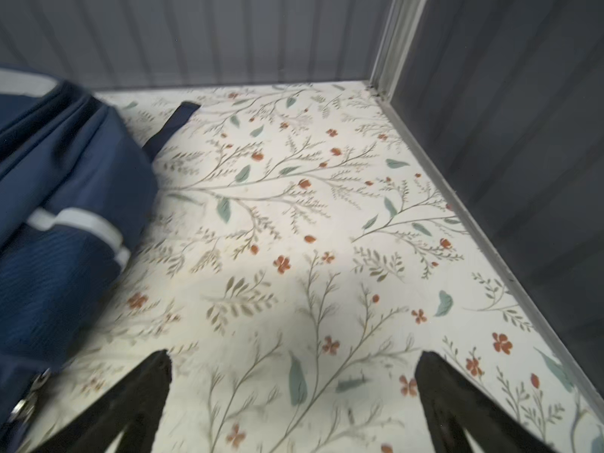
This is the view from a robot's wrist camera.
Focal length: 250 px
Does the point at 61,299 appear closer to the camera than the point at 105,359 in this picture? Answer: yes
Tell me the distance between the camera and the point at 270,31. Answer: 409 millimetres.
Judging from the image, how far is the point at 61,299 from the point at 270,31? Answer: My estimate is 438 millimetres.
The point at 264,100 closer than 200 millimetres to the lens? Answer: no
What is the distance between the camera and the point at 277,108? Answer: About 395 millimetres from the camera.
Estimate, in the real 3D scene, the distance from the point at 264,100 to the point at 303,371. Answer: Looks like 365 millimetres.
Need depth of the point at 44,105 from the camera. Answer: Looks like 194 millimetres.
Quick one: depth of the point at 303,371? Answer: Somewhere near 197 millimetres.
